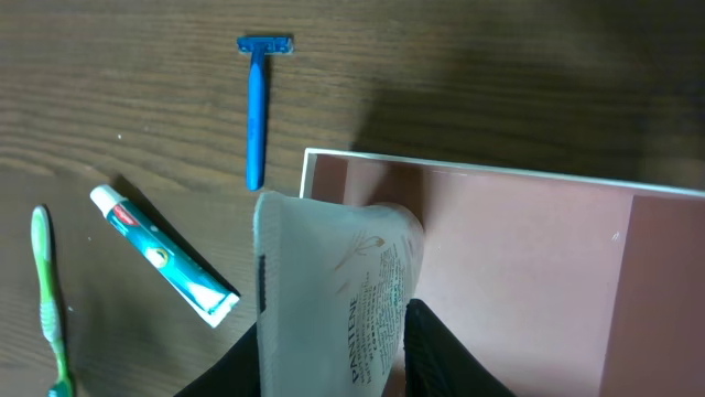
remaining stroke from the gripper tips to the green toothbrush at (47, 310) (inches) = 7
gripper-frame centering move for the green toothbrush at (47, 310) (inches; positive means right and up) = [-10, -6]
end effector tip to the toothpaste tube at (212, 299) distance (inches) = 8
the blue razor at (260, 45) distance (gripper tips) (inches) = 9
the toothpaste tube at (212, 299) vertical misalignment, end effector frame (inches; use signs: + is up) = -5
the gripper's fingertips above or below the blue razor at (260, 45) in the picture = below
